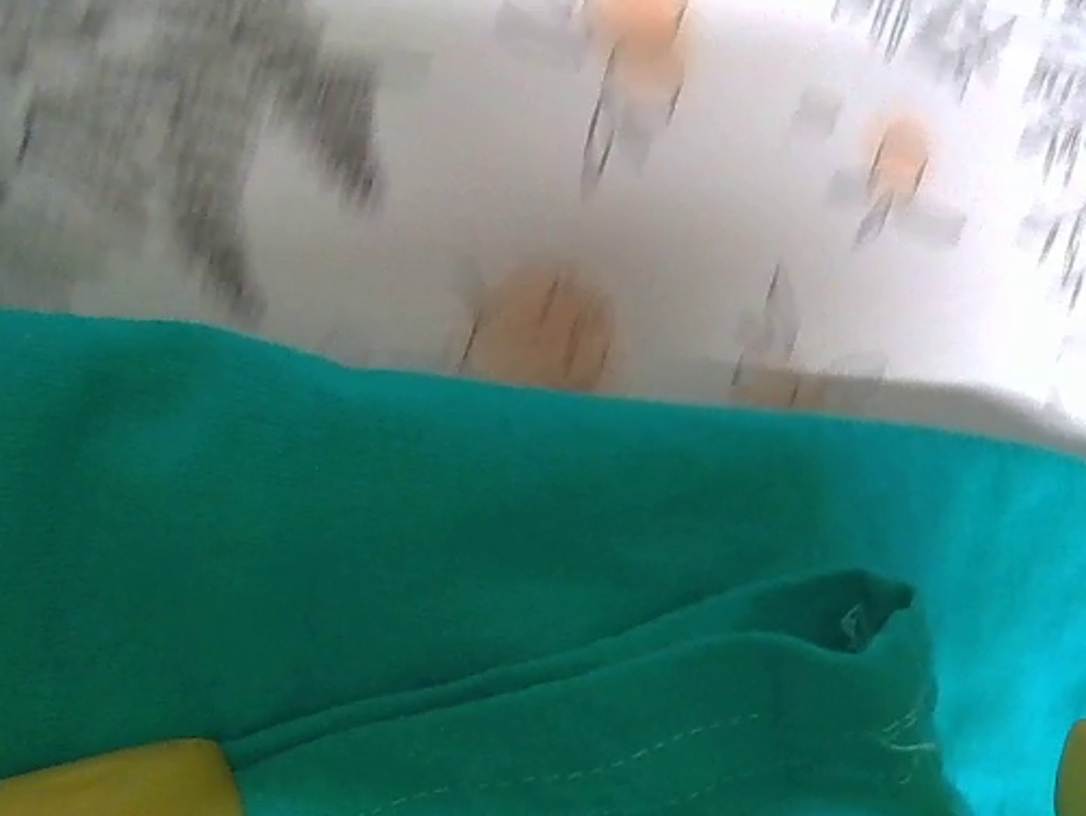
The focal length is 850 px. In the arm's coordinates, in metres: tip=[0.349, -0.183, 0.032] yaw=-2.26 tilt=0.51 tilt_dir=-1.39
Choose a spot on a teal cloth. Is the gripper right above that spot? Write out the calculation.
Teal cloth: at (574, 682)
Where the gripper would land: (623, 747)
Error right in the picture ≈ -0.006 m
Error up in the picture ≈ 0.008 m
Picture right, in the arm's axes = (cos(yaw), sin(yaw)) = (cos(-2.26), sin(-2.26)) = (-0.636, -0.772)
Picture up, in the arm's axes = (-sin(yaw), cos(yaw)) = (0.772, -0.636)
Move = error right * picture right + error up * picture up = -0.006 * (-0.636, -0.772) + 0.008 * (0.772, -0.636) = (0.010, 0.000) m
Goal = tip + move = (0.349, -0.183) + (0.010, 0.000) = (0.359, -0.183) m
Distance to move = sqrt(0.010^2 + 0.000^2) = 0.010 m
Lined up (within 0.02 m)? 0.010 < 0.02, so yes
